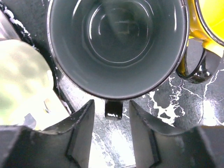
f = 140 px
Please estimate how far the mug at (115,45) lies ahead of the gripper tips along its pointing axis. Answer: about 5.2 centimeters
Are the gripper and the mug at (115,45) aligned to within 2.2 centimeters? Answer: no
